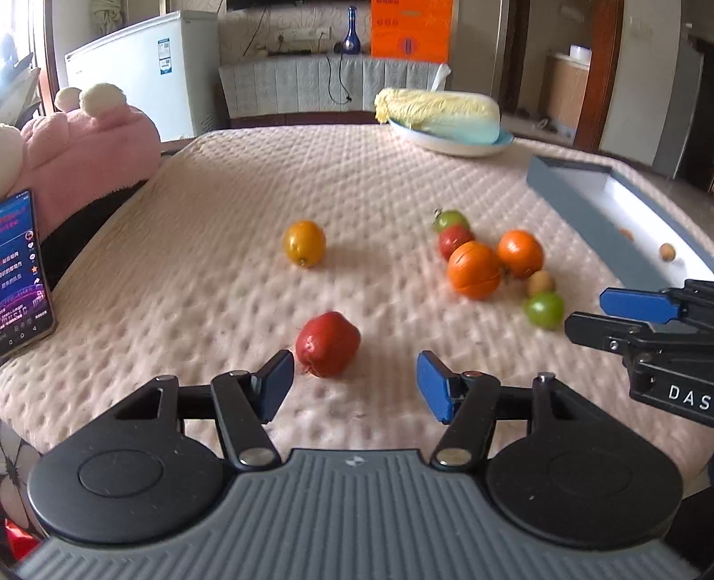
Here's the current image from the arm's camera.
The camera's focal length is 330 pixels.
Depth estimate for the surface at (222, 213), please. 12.1 inches
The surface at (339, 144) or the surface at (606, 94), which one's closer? the surface at (339, 144)
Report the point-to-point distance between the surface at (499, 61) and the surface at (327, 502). 94.2 inches
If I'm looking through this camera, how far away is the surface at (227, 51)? 65.4 inches
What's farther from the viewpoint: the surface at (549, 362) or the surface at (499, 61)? the surface at (499, 61)
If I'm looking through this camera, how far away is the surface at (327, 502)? 1.9 inches
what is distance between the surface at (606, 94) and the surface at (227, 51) 108.9 inches
